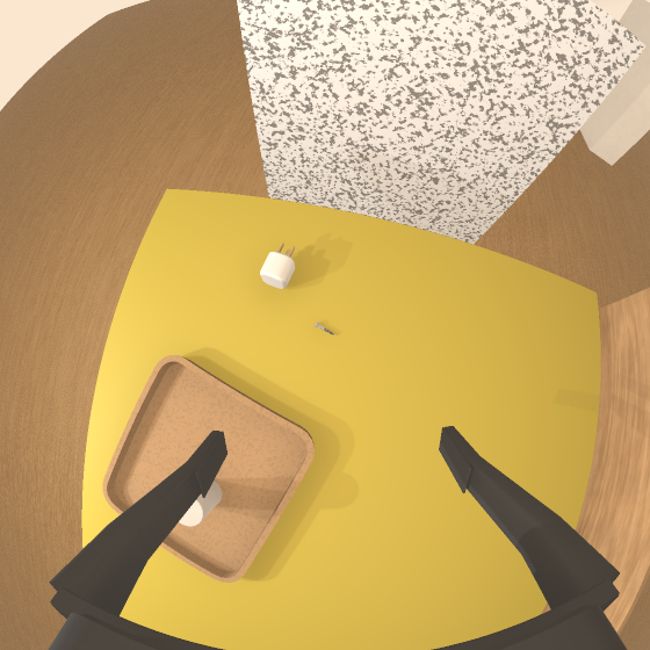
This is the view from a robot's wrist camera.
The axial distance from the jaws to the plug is 7.6 in.
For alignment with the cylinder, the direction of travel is left.
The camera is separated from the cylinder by 8.3 in.
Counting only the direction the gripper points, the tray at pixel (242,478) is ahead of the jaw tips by 5.2 in.
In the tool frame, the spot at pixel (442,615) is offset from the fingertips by 5.7 in to the right, 13.2 in down and 2.3 in forward.
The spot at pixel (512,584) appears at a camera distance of 9.6 in.
